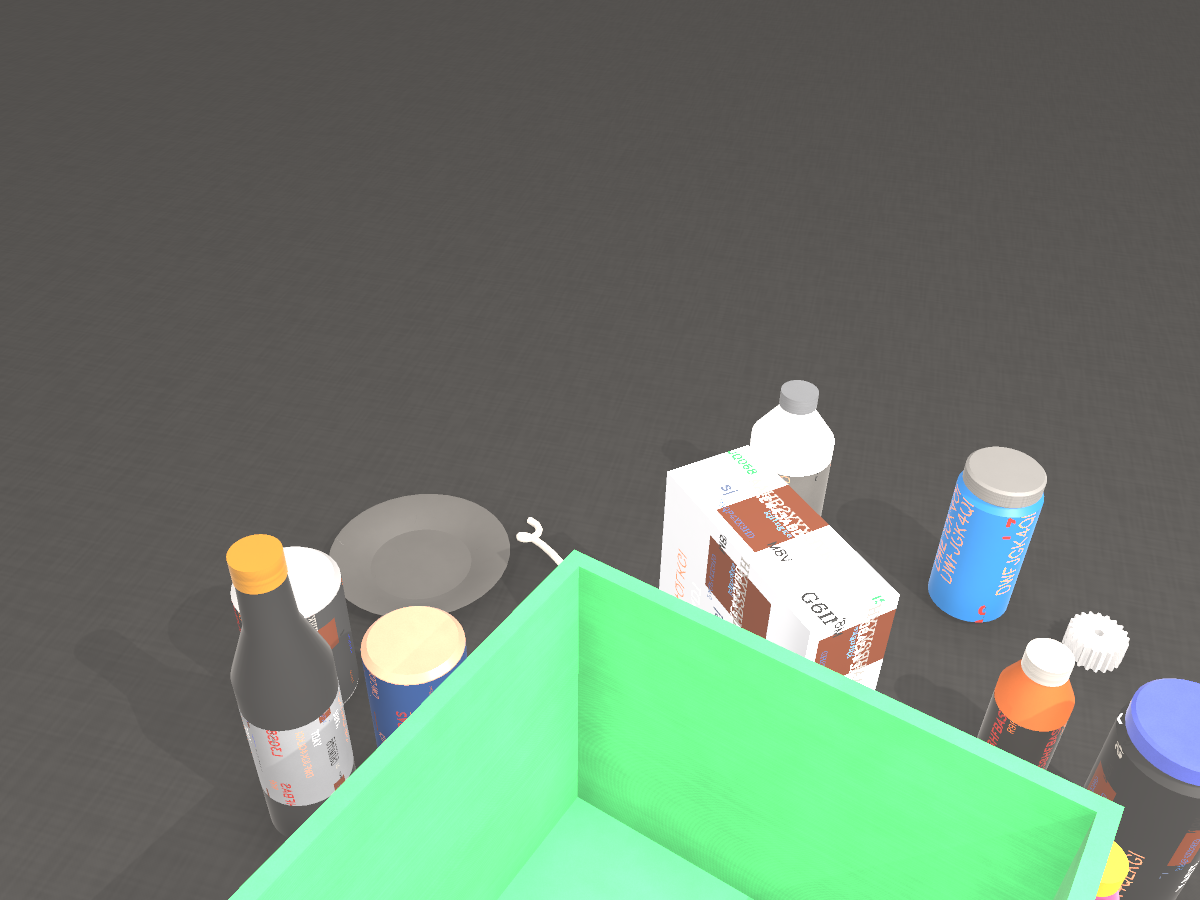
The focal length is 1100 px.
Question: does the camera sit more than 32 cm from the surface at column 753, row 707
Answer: Yes.

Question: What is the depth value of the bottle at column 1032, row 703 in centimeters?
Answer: 70.8

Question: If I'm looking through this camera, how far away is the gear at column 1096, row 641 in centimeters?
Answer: 84.0

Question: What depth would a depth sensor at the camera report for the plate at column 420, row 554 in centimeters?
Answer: 92.8

